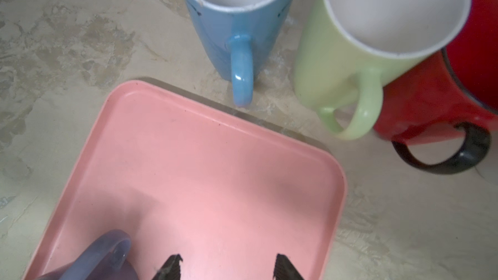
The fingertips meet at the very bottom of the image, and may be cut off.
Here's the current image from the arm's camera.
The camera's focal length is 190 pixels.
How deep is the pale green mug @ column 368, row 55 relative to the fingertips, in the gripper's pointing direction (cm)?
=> 5.9 cm
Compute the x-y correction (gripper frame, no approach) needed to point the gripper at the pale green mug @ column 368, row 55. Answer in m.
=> right 0.082 m / up 0.090 m
